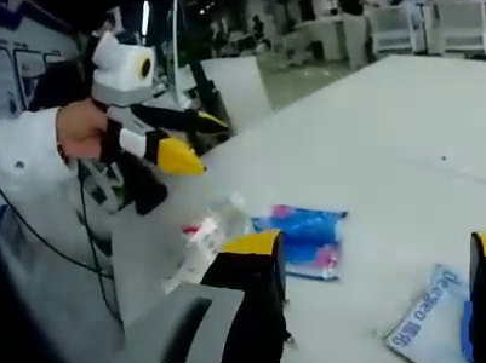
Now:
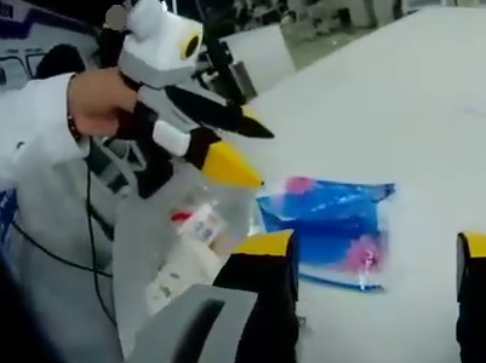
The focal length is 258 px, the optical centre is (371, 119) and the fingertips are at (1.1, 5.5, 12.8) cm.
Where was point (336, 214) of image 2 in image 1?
[308, 231]
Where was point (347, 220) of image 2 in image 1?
[315, 235]
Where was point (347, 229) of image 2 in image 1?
[314, 240]
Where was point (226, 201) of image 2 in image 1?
[224, 219]
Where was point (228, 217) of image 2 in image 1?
[228, 230]
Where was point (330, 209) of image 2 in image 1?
[303, 228]
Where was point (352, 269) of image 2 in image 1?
[318, 266]
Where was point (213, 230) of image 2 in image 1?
[216, 240]
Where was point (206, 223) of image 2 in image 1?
[211, 235]
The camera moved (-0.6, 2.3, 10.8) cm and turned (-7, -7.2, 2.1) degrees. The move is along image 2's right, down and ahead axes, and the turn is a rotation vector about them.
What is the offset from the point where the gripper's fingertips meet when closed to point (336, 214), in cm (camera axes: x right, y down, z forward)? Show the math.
Match in image 1: (308, 231)
Lens distortion: too large to triangulate
Estimated depth ≈ 20.6 cm
Right of the camera ≈ -2.9 cm
Down from the camera ≈ 8.1 cm
Offset = (right, down, depth) - fingertips = (-2.9, 8.1, 20.6) - (1.1, 5.5, 12.8) = (-4.0, 2.6, 7.8) cm
Would closing now pinch that exact spot? no
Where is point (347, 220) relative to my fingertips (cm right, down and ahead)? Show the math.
Match in image 1: (315, 235)
Lens distortion: too large to triangulate
Estimated depth ≈ 19.1 cm
Right of the camera ≈ -1.9 cm
Down from the camera ≈ 8.0 cm
Offset = (right, down, depth) - fingertips = (-1.9, 8.0, 19.1) - (1.1, 5.5, 12.8) = (-3.0, 2.5, 6.3) cm
Would closing now pinch that exact spot? no
